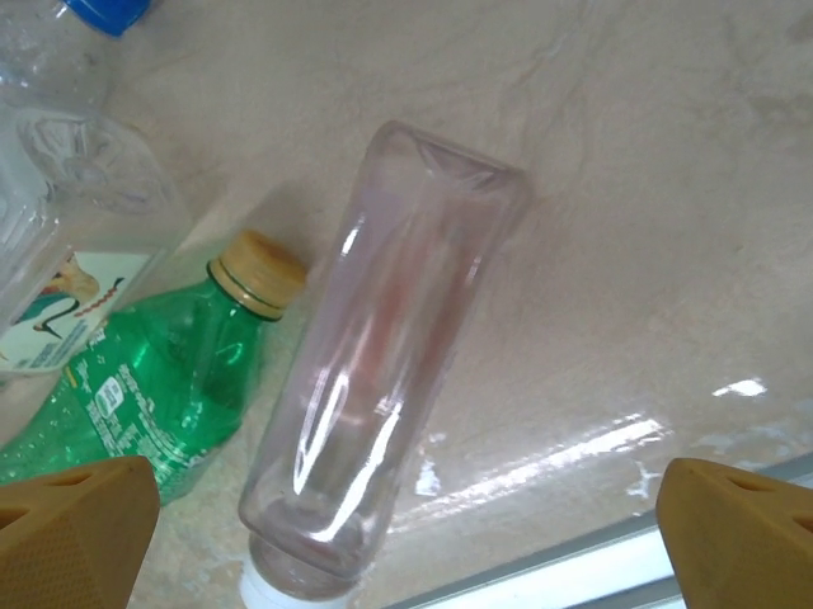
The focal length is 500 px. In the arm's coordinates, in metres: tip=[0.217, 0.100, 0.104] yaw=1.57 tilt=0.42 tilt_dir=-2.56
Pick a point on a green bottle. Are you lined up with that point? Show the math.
Green bottle: at (153, 393)
Spot straight below the gripper: (469, 363)
Offset right in the image ≈ -0.103 m
Offset up in the image ≈ -0.007 m
Image right, in the arm's axes = (cos(yaw), sin(yaw)) = (cos(1.57), sin(1.57)) = (0.001, 1.000)
Image up, in the arm's axes = (-sin(yaw), cos(yaw)) = (-1.000, 0.001)
Move = offset right * image right + offset up * image up = -0.103 * (0.001, 1.000) + (-0.007) * (-1.000, 0.001) = (0.007, -0.103) m
Target = tip + move = (0.217, 0.100) + (0.007, -0.103) = (0.224, -0.003) m
Distance to move = sqrt(0.007^2 + (-0.103)^2) = 0.103 m
Lined up (within 0.02 m)? 0.103 >= 0.02, so no
